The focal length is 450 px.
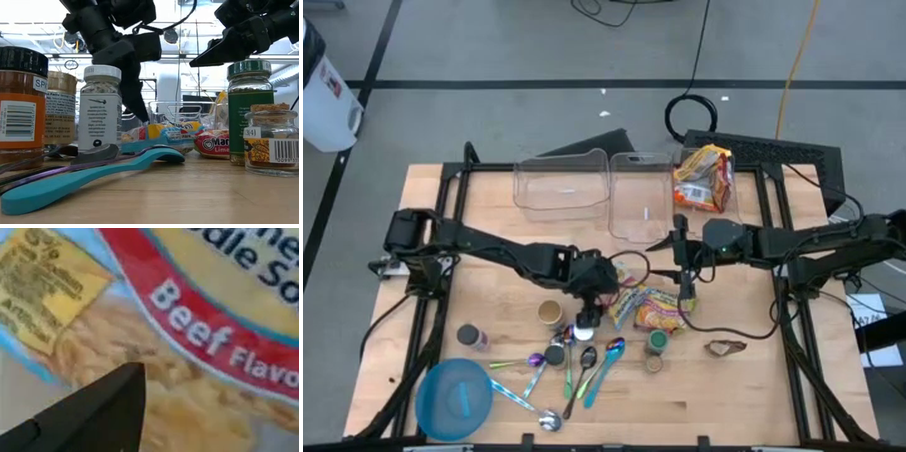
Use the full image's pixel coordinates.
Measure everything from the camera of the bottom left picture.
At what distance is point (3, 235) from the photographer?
0.14 m

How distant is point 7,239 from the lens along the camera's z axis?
5.57 inches

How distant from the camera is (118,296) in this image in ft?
0.44

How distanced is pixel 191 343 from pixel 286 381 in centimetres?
2.8

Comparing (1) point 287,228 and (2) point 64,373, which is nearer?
(1) point 287,228

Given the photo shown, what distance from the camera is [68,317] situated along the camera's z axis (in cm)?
13.7

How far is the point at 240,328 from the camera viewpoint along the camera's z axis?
12.2 cm

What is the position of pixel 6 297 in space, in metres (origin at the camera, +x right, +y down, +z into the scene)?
(-0.042, -0.013, 0.142)

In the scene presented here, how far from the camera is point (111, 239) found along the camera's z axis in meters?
0.13

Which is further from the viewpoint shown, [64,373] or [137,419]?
[64,373]

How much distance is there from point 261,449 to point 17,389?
0.09 meters

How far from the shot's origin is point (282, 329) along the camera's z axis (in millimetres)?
119

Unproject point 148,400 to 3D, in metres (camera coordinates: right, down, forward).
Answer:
(0.000, 0.017, 0.132)

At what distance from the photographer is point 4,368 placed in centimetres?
17.5

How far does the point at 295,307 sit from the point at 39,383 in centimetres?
9.9

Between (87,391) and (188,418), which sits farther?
(188,418)

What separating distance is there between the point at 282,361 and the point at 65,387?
0.08m
